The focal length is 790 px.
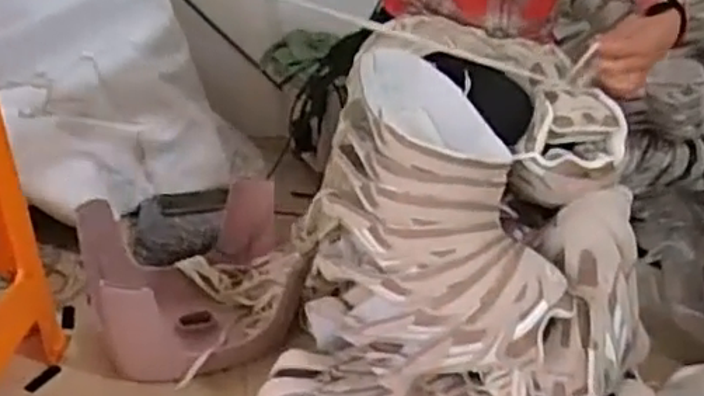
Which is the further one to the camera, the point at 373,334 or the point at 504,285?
the point at 373,334

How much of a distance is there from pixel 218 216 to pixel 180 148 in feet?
0.686

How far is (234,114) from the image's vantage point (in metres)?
1.617

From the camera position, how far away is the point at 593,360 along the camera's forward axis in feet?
2.803

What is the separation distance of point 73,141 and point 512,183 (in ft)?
2.476

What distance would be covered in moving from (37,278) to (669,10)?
2.948 ft

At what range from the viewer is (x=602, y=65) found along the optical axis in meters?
1.008

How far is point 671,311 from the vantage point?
1.248m

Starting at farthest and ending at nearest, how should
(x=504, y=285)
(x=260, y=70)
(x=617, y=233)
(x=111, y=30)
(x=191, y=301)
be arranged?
(x=260, y=70) > (x=111, y=30) > (x=191, y=301) > (x=617, y=233) > (x=504, y=285)

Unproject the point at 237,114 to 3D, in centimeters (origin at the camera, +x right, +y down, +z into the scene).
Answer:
(-23.3, -17.0, 161.7)

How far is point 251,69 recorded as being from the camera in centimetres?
159.1

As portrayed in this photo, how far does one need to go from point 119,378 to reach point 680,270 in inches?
36.85

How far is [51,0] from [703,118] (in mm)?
1197

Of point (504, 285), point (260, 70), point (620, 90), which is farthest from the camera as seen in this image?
point (260, 70)

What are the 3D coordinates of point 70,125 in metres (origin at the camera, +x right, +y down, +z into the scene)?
(-0.463, -0.119, 1.314)

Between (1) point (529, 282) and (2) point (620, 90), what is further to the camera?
(2) point (620, 90)

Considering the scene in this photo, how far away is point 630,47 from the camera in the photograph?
3.323ft

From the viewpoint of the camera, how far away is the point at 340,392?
0.941 m

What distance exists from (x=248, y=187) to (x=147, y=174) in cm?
31.1

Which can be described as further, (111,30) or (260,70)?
(260,70)

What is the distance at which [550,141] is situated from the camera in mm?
949

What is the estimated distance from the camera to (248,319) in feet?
3.846

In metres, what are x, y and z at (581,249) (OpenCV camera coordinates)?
(0.262, 0.058, 0.894)
